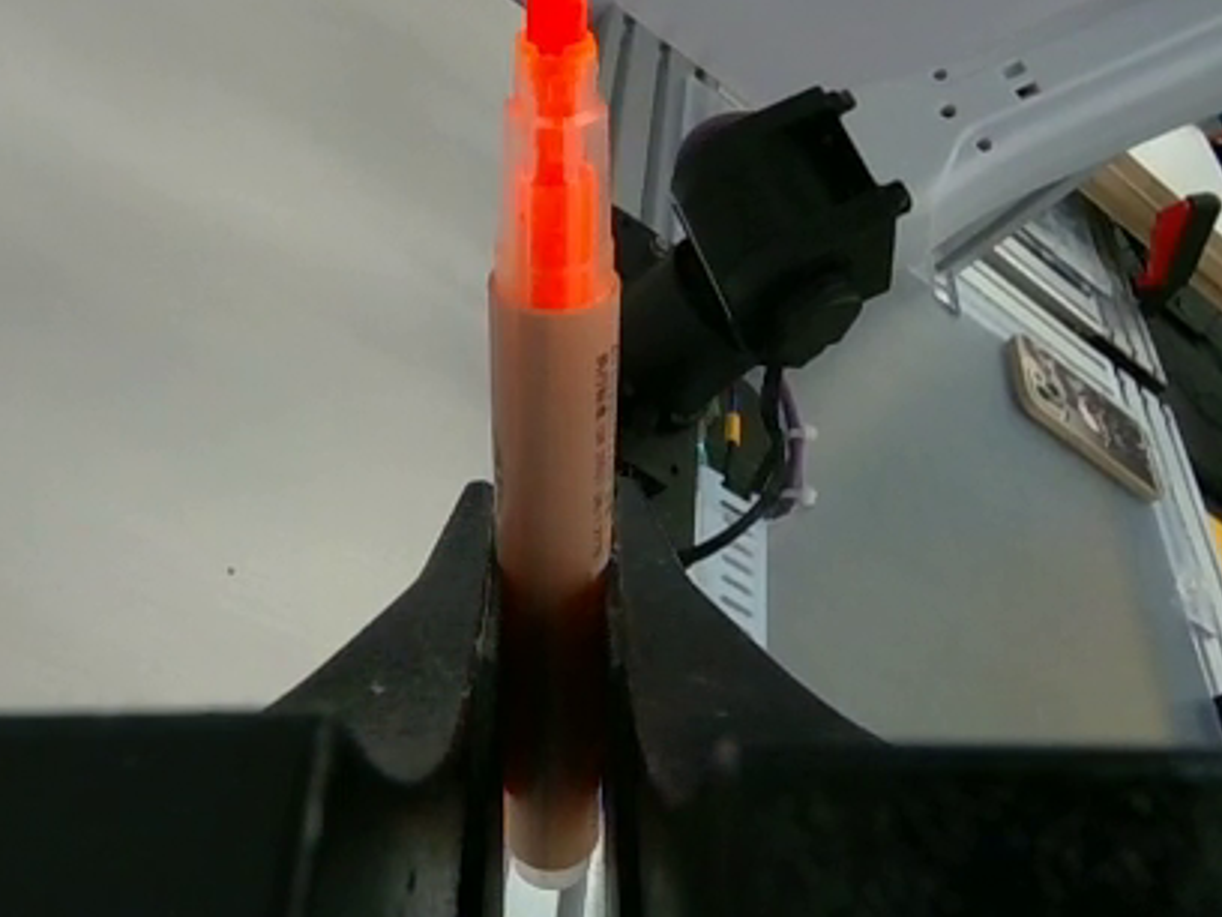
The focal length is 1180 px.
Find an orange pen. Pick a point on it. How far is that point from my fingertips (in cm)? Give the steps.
Where the fingertips would meet: pixel (554, 508), depth: about 14.9 cm
Orange pen: pixel (555, 280), depth: about 9.8 cm
Ahead = object depth - fingertip depth = 9.8 - 14.9 = -5.1 cm
Right of the fingertips: about 0.1 cm
Down from the fingertips: about -2.5 cm
Straight-line distance = sqrt(ahead^2 + right^2 + down^2) = sqrt((-5.1)^2 + 0.1^2 + (-2.5)^2) = 5.7 cm
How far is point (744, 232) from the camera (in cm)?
44.3
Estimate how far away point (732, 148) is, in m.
0.448
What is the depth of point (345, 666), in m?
0.091
